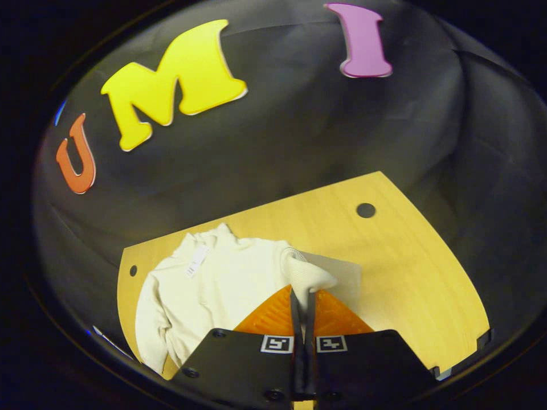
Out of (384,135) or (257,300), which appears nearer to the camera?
(257,300)

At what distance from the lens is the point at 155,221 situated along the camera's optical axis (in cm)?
58.8

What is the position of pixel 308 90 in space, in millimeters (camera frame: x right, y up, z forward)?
(70, 314, 355)

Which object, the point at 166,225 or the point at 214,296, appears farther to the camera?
the point at 166,225

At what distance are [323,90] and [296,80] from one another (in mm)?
77

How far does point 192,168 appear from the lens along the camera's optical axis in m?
0.472

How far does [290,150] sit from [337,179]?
0.206 m

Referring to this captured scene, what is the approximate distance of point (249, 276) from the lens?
38.5 cm

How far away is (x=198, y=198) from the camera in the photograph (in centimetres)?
54.8

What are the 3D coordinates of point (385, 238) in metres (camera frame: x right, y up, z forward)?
(0.269, -0.094, 0.377)

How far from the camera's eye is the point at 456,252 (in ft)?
1.650

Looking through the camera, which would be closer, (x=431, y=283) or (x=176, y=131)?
(x=431, y=283)

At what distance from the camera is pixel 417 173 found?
1.895 ft

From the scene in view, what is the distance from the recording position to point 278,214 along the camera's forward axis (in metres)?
0.541

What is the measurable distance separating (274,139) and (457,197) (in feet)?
2.639

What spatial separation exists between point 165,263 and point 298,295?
1.809 feet

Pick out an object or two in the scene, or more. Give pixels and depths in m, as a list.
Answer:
- light wooden tabletop [394,267]: 0.317 m
- cream long-sleeved knit garment [217,285]: 0.391 m

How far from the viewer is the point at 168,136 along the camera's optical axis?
392mm
